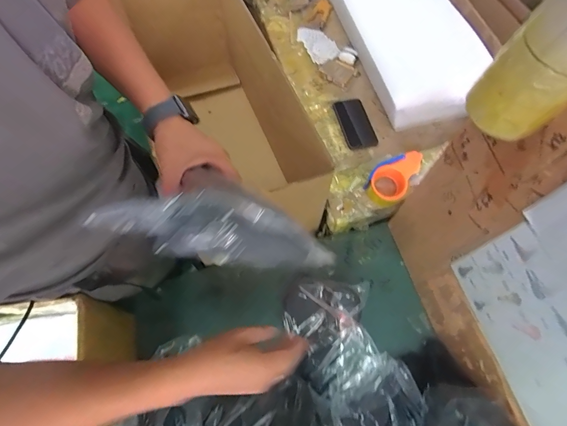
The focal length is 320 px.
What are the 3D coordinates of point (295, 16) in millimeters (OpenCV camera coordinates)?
(39, -628, 1021)

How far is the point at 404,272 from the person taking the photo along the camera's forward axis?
76.8 cm

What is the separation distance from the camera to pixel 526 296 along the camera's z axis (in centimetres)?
44.0

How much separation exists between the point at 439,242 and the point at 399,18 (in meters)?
0.76

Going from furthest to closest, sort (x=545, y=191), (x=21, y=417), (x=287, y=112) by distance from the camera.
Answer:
1. (x=287, y=112)
2. (x=545, y=191)
3. (x=21, y=417)

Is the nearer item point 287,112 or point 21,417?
point 21,417

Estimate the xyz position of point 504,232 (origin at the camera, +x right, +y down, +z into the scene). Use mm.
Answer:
(317, 28, 453)

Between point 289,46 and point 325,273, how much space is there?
0.68 m

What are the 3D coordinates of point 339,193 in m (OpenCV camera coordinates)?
(0.133, -0.046, 0.752)

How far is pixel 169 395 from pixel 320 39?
39.24 inches

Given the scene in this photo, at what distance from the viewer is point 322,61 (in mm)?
919

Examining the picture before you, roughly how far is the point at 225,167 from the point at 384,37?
858mm

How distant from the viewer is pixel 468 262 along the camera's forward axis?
54.5 cm

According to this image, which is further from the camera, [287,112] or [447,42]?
[447,42]

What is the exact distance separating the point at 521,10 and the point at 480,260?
2.284ft

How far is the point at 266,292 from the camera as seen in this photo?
674 millimetres

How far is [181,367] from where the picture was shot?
0.38 meters

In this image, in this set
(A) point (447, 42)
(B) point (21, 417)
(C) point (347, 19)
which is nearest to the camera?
(B) point (21, 417)

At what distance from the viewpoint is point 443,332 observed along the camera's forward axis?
2.212 ft

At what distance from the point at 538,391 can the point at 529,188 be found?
29.7 cm

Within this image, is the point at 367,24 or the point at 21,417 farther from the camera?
the point at 367,24

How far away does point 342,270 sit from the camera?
30.59 inches

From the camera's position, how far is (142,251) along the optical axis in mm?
576
